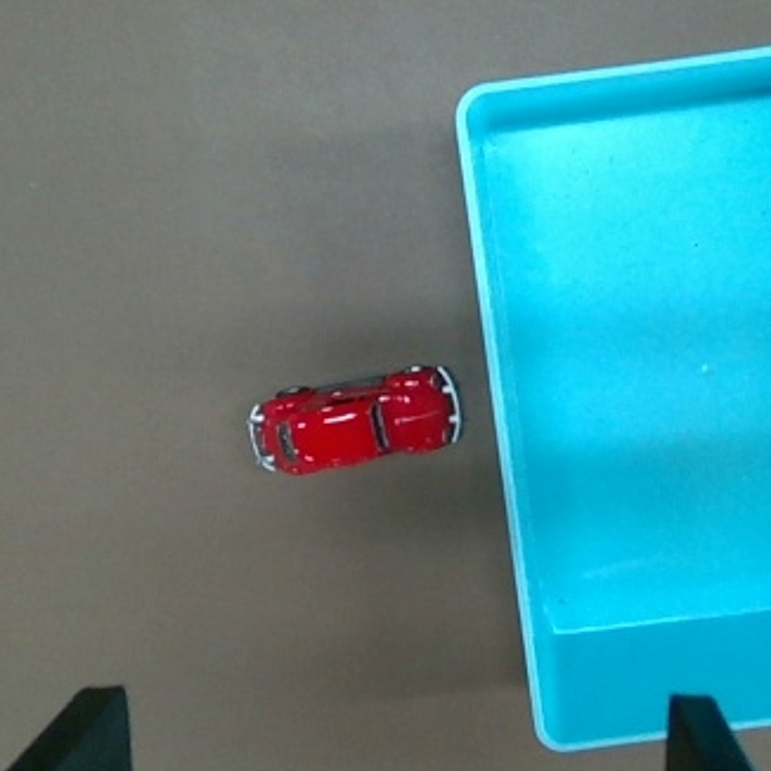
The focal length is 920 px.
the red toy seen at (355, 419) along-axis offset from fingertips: 12.4 inches
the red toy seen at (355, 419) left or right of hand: left
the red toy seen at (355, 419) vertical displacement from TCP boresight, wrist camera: 0.2 inches up
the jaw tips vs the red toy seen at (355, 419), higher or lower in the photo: lower
